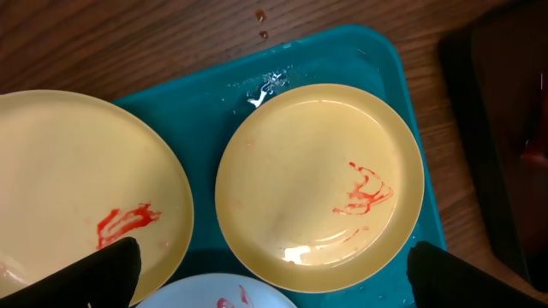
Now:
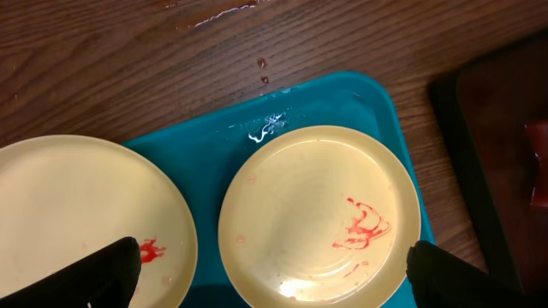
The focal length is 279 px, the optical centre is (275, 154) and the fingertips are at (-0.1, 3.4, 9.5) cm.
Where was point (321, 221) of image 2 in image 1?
[321, 186]
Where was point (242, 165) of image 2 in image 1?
[239, 127]
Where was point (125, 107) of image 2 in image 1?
[113, 63]
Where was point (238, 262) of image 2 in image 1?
[236, 228]
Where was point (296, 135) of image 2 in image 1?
[297, 95]
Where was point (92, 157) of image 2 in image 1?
[81, 116]
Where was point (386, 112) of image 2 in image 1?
[393, 72]
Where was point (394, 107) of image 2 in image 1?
[402, 66]
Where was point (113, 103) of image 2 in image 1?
[100, 59]
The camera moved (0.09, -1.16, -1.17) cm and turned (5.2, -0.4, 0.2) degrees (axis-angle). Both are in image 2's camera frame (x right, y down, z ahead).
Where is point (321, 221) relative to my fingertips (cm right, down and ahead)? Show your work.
In image 1: (321, 186)
Lens distortion: small
With the camera's turn undone = (321, 186) rotated by (-5.2, 0.4, -0.2) degrees = (324, 212)
Shift in y = 212 - 221 = -9 px, too small to triangulate
Estimated depth ≈ 26.7 cm
Right of the camera = (x - centre x) * depth / focal length = (321 - 275) * 26.7 / 279 = 4.4 cm
Down from the camera = (y - centre y) * depth / focal length = (221 - 154) * 26.7 / 279 = 6.4 cm
Offset = (right, down, depth) - fingertips = (4.4, 6.4, 26.7) - (-0.1, 3.4, 9.5) = (4.5, 3.0, 17.2) cm
Between the fingers? no
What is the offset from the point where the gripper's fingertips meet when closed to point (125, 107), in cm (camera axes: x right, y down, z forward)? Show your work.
In image 1: (113, 63)
Lens distortion: small
With the camera's turn undone = (113, 63) rotated by (-5.2, 0.4, -0.2) degrees = (119, 91)
Shift in y = 91 - 107 = -16 px
Pixels from centre = 91 - 154 = -63 px
Depth = (focal length * move down - pixels from centre * move ahead) / shift = (279 * (-1.16) - (-63) * (-1.17)) / (-16) = (-323.64 - 73.71) / (-16) = -397.35 / (-16) = 24.8 cm
Right of the camera ≈ -13.4 cm
Down from the camera ≈ -4.3 cm
Offset = (right, down, depth) - fingertips = (-13.4, -4.3, 24.8) - (-0.1, 3.4, 9.5) = (-13.3, -7.7, 15.3) cm
Between the fingers? no
